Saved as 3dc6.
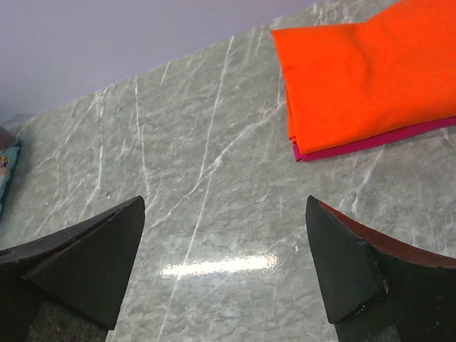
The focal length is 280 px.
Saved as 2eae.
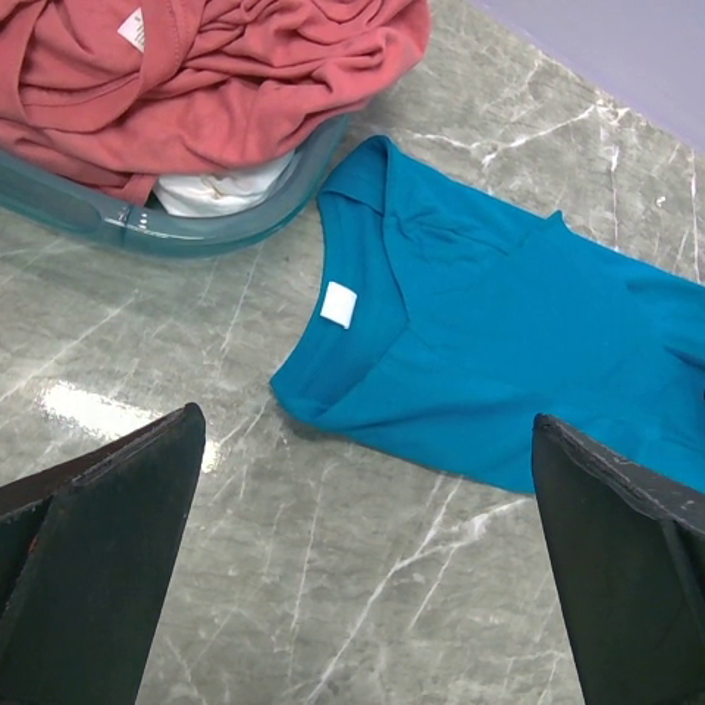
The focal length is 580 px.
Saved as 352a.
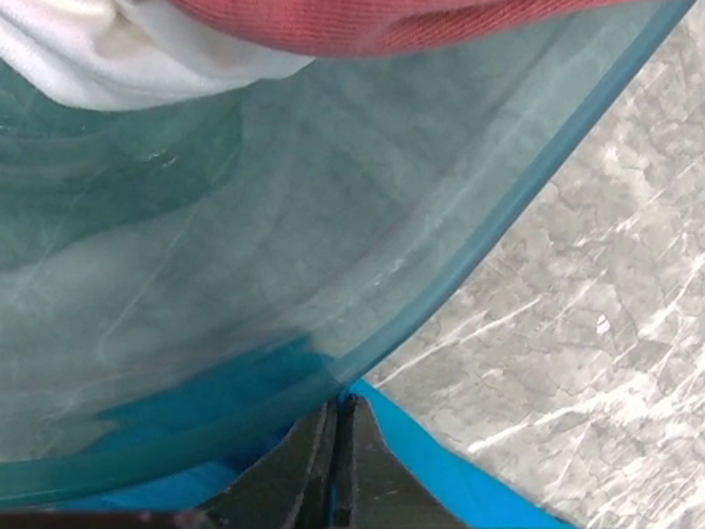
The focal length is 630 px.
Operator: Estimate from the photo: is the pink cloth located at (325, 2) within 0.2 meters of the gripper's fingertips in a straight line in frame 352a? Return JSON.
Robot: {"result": true}
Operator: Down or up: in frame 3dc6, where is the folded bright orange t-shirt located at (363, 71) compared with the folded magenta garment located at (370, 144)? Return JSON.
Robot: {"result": "up"}
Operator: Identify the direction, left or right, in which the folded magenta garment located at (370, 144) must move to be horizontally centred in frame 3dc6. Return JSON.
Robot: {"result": "left"}
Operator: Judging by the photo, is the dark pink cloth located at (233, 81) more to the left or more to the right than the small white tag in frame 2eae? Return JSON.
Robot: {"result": "left"}
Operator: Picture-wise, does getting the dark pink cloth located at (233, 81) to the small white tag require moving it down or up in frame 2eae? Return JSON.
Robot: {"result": "down"}
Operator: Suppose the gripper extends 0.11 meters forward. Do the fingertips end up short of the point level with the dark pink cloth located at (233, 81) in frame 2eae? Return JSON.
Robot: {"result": true}
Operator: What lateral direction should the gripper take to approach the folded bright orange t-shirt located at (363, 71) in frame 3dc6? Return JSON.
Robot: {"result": "right"}
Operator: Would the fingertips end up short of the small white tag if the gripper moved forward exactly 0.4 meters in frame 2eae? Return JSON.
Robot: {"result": false}
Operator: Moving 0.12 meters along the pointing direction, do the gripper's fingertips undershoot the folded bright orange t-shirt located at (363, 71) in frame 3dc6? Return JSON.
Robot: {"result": true}
